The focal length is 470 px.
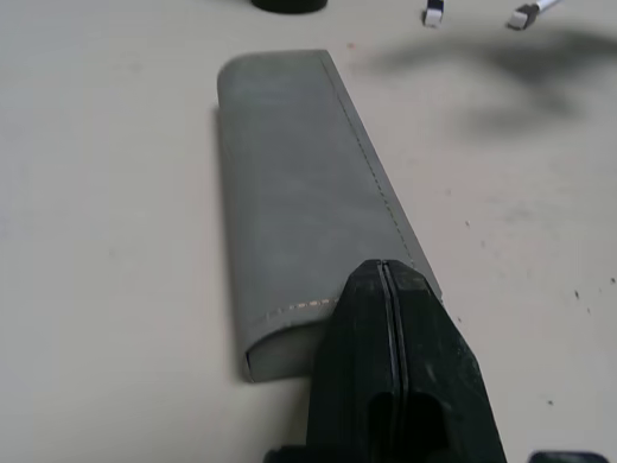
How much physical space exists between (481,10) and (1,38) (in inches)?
13.28

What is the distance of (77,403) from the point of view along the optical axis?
12.9 centimetres

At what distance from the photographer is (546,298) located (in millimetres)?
156

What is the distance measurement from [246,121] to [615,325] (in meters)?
0.150

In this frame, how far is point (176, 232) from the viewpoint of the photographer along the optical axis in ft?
0.575

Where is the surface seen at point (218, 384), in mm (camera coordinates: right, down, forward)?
(-25, 43, 133)

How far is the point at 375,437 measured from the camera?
74 mm

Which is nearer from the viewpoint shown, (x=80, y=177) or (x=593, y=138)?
(x=80, y=177)

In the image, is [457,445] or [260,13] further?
[260,13]

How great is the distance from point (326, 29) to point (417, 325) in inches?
10.95

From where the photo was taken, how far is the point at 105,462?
0.118 metres

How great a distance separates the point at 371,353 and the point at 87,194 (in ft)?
0.491

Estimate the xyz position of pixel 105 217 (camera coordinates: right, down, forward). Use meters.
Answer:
(-0.077, -0.005, 0.181)

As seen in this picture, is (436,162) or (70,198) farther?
(436,162)

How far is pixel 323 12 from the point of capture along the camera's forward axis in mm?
343

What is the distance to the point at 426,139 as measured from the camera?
0.737ft

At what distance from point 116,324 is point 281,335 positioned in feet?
0.189

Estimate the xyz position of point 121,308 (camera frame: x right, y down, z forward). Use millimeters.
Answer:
(-59, 24, 151)

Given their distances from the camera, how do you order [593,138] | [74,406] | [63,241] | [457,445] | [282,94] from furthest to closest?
[593,138], [282,94], [63,241], [74,406], [457,445]

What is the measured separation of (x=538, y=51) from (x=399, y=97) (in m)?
0.130

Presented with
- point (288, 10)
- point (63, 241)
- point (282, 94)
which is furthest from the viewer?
point (288, 10)

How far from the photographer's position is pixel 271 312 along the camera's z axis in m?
0.123

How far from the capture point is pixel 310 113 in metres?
0.186
